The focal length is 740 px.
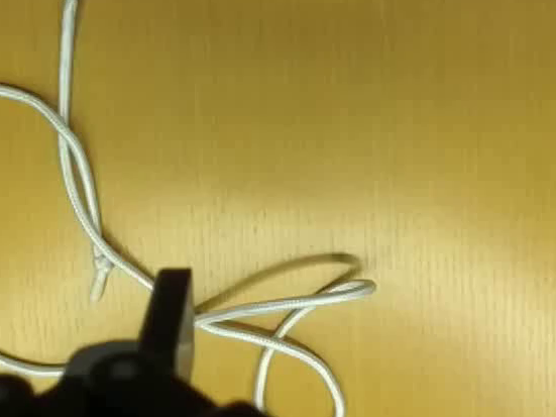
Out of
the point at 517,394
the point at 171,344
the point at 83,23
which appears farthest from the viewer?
the point at 517,394

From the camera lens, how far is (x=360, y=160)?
44.9cm

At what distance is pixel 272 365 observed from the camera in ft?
1.542

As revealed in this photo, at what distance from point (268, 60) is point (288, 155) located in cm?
5.9

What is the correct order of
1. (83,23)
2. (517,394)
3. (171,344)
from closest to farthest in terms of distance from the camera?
1. (171,344)
2. (83,23)
3. (517,394)

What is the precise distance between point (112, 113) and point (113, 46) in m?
0.040

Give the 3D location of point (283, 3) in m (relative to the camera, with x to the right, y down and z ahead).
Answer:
(0.003, -0.121, 0.436)

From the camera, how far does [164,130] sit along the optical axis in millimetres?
445

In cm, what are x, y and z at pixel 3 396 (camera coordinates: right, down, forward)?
(-3.9, 2.7, 10.6)

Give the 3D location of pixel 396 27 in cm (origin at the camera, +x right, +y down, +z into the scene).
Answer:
(7.0, -10.7, 43.8)

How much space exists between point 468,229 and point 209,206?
15.9cm

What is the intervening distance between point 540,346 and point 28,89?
0.353 m

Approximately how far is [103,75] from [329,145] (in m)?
0.142

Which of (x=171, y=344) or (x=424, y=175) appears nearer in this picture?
(x=171, y=344)

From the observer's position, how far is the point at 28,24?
1.426 ft

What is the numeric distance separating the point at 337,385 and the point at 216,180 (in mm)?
150

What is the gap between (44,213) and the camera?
1.484 ft

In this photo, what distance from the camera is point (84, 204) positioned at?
0.451 metres

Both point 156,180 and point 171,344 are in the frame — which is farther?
point 156,180

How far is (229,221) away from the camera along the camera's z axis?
45.4 centimetres

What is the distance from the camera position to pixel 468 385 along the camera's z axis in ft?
1.553

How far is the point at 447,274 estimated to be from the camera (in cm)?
46.1

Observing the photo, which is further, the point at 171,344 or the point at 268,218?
the point at 268,218
